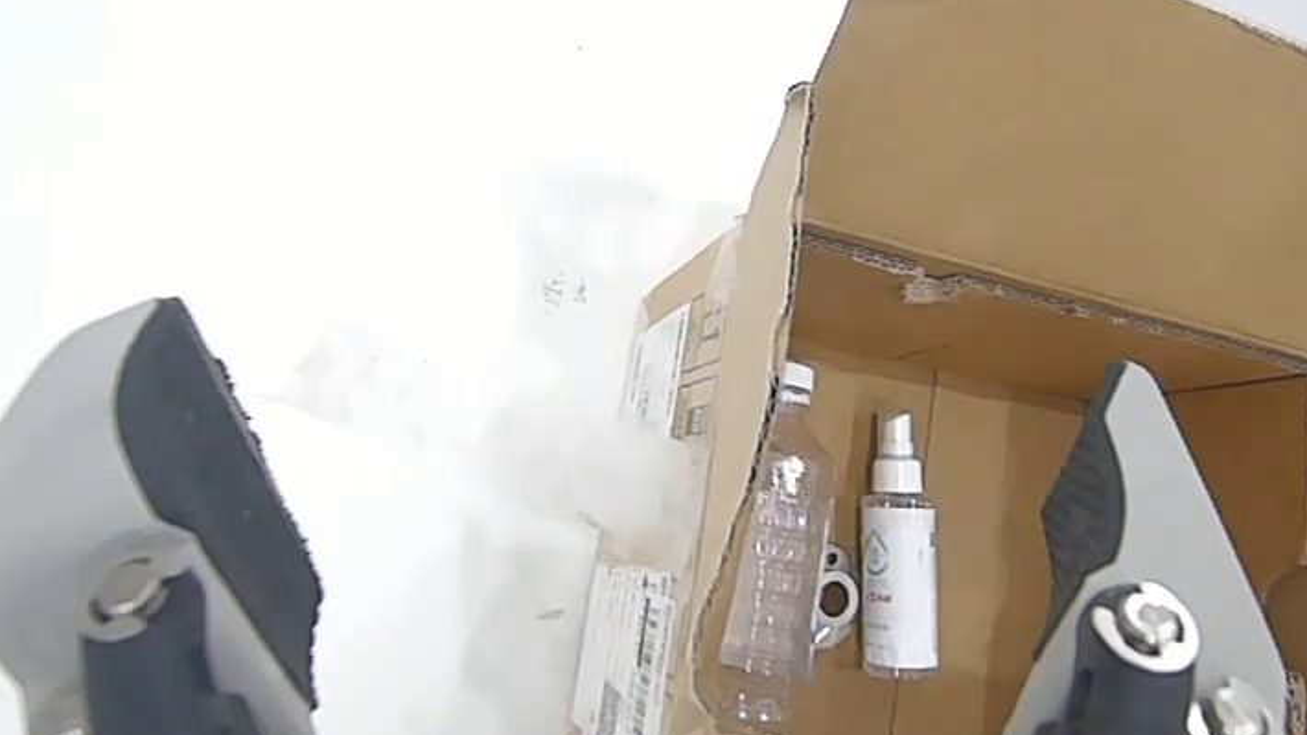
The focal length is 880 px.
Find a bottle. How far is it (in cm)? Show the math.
Position in the image: (901, 524)
Edge pixels: (896, 415), (900, 676)
Apparent size = √((900 − 896)² + (676 − 415)²) = 261 px
True size ≈ 13.5 cm
Distance from the camera = focal length × true size ÷ apparent size = 880 × 13.5 ÷ 261 = 45.5 cm
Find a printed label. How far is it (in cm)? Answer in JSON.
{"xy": [630, 612], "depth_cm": 36.9}
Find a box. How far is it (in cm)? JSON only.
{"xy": [1031, 174], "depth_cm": 33.2}
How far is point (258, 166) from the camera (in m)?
0.436
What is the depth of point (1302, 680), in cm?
38.6
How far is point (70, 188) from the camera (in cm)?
40.9
